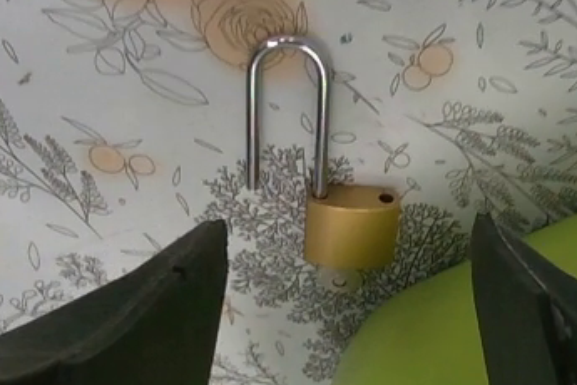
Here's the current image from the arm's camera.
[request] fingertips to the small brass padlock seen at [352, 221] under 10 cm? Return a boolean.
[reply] True
